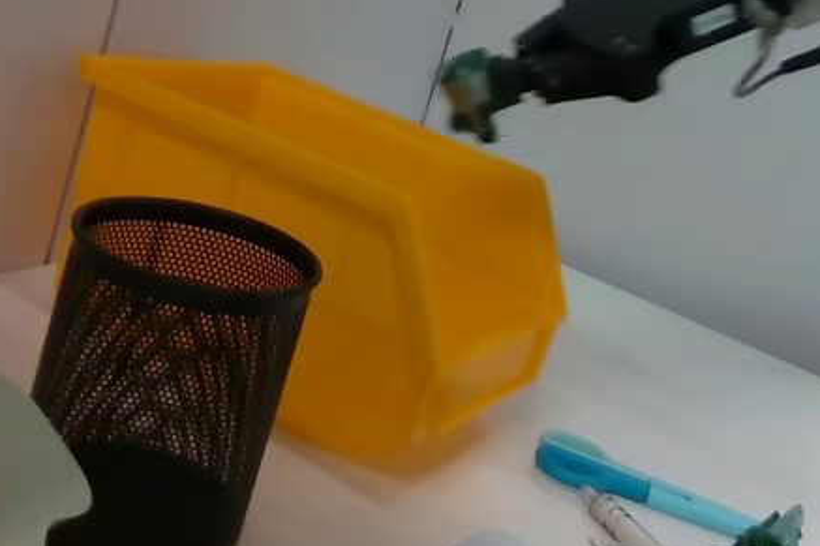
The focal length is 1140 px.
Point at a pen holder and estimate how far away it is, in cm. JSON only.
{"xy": [177, 316], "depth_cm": 34.5}
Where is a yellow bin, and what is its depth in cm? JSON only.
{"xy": [436, 312], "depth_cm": 45.7}
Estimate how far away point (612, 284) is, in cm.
92.1
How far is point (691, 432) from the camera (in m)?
0.638
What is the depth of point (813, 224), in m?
0.871
